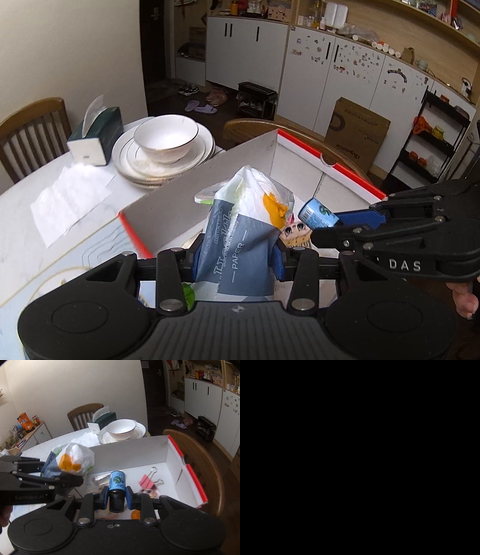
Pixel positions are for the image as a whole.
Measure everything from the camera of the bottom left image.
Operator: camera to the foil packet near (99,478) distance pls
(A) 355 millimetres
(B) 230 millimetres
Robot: A
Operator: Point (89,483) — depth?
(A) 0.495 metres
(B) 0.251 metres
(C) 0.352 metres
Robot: C
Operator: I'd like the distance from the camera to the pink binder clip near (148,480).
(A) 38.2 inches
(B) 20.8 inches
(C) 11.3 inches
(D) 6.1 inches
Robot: C
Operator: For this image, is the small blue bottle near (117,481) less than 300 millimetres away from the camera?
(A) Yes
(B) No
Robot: A
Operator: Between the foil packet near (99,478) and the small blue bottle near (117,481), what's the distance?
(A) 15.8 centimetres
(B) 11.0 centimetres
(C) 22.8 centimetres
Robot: C
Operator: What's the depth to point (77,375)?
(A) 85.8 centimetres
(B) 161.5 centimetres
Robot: A
